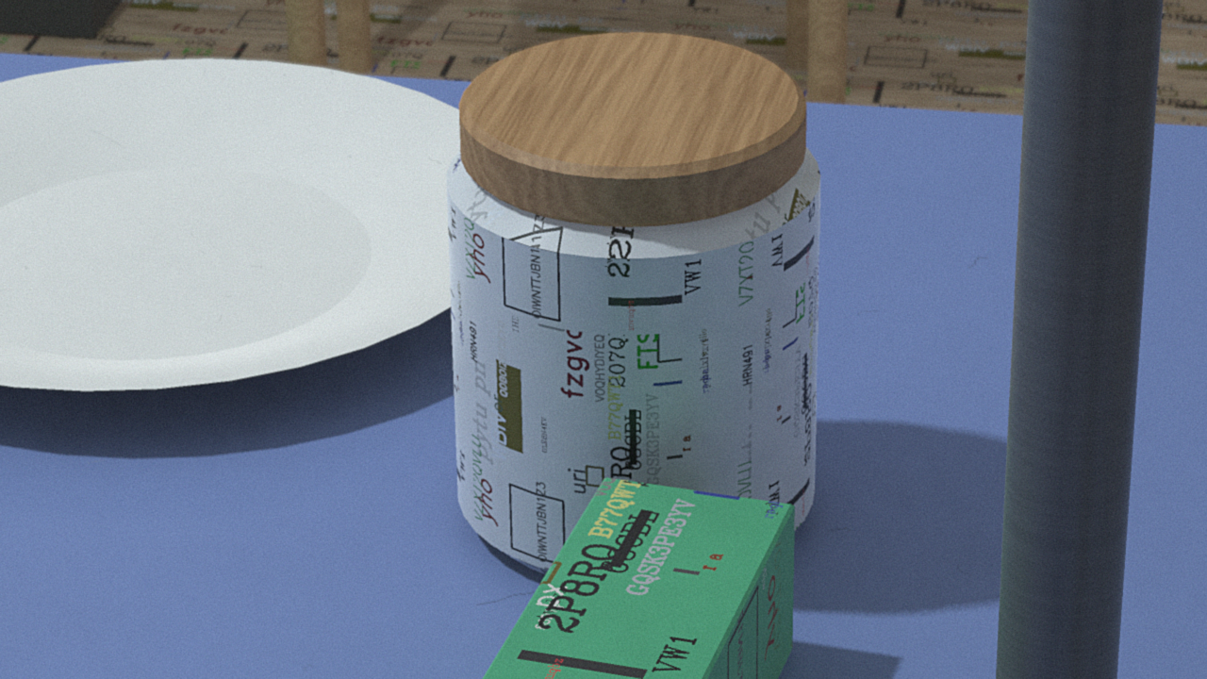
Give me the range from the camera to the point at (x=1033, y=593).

62.5 cm

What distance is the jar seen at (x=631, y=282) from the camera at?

77.7 cm

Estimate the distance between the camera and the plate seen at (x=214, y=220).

99.3 cm

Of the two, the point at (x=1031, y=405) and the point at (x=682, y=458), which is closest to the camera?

the point at (x=1031, y=405)

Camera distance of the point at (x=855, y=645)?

79.9 cm

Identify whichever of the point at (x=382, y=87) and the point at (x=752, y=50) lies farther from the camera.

the point at (x=752, y=50)

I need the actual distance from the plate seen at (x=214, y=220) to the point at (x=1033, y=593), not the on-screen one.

42.1 cm

